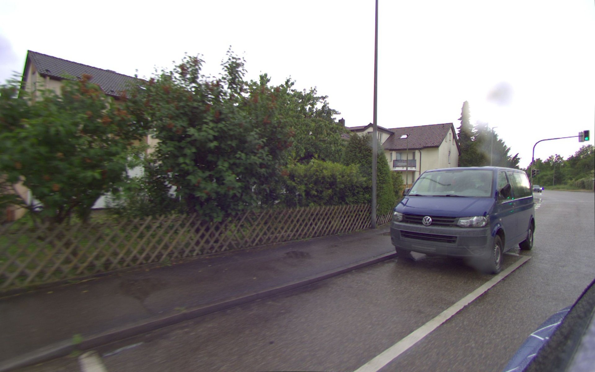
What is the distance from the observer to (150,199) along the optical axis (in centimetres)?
596

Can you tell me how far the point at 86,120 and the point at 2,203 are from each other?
61.3 inches

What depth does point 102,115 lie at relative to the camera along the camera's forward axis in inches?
219

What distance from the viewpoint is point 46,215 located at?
16.3 feet

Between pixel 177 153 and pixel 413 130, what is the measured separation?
44.1 m

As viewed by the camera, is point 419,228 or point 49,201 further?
point 419,228

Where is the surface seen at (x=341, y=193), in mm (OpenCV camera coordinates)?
(1491, 324, 9526)

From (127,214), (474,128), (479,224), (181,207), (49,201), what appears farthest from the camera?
(474,128)

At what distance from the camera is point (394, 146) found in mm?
42264

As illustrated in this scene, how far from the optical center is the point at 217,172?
231 inches

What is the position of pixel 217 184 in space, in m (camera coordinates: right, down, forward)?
(-1.33, 0.04, 5.38)

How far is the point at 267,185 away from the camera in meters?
7.70

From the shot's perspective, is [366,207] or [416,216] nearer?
[416,216]

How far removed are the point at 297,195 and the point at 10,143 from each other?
6.03 m

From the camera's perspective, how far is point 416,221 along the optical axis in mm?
5770

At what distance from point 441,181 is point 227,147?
514cm

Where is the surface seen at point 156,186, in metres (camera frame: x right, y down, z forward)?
(-2.75, 0.08, 6.14)

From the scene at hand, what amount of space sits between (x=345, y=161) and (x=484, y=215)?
5.76 metres

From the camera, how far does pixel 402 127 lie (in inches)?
1845

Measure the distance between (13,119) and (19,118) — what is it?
141 millimetres

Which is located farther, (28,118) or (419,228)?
(419,228)

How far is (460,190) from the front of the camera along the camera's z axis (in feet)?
23.4

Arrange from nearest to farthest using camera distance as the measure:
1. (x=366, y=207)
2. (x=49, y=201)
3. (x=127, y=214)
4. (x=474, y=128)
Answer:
(x=49, y=201), (x=127, y=214), (x=366, y=207), (x=474, y=128)
